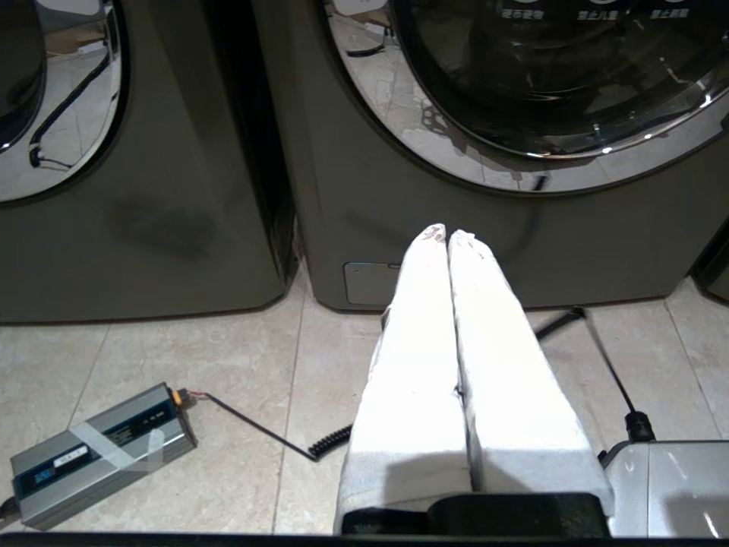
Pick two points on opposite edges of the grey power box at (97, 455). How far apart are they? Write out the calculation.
Actual span: about 10.6 cm
Endpoints: (81, 423), (115, 491)
Span in pixels = sqrt((115 - 81)^2 + (491 - 423)^2) = 76 px
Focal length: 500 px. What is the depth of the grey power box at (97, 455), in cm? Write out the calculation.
Distance = focal length * actual span / span in pixels = 500 * 10.6 / 76 = 69.7 cm
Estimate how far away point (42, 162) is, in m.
0.577
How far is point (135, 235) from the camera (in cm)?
69.6
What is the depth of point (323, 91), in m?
0.537
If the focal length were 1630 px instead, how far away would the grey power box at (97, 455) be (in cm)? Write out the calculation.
Distance = focal length * actual span / span in pixels = 1630 * 10.6 / 76 = 227.3 cm
